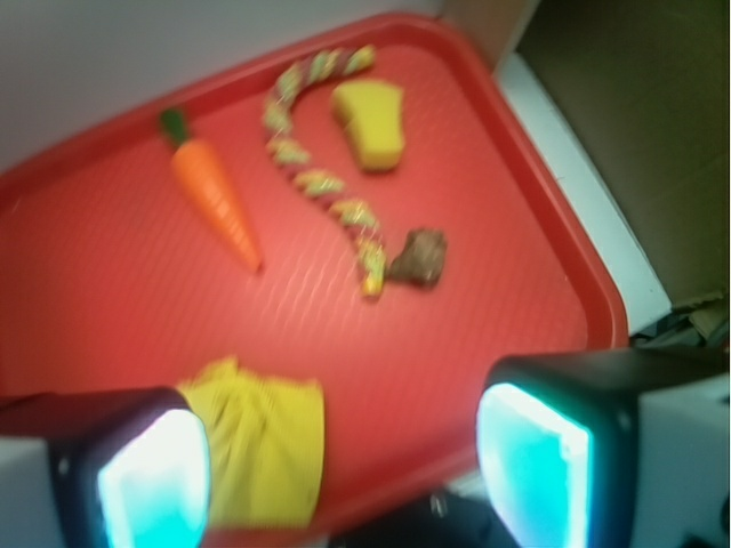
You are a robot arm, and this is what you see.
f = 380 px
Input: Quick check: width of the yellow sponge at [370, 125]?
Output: roughly 3.9 cm
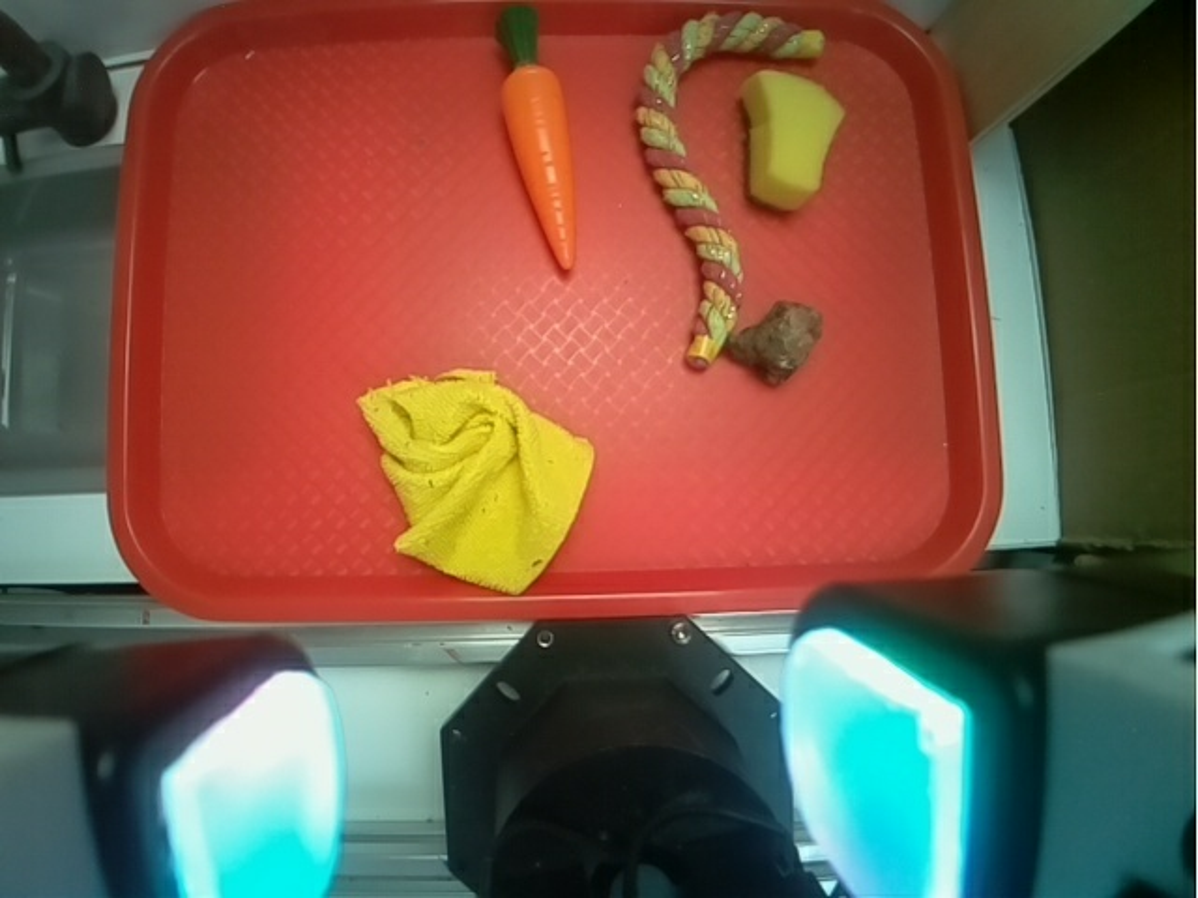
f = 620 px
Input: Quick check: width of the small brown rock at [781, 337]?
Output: roughly 2.7 cm
